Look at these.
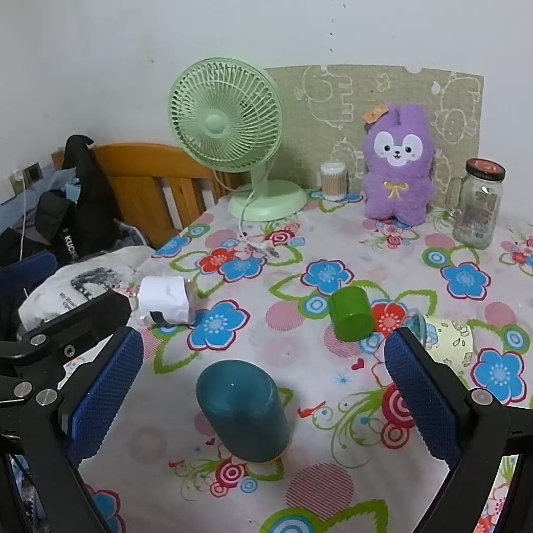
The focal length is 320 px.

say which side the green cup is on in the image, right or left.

right

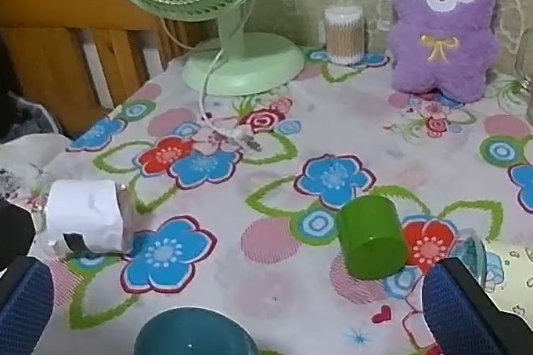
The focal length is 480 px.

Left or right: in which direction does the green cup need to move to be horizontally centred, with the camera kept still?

left

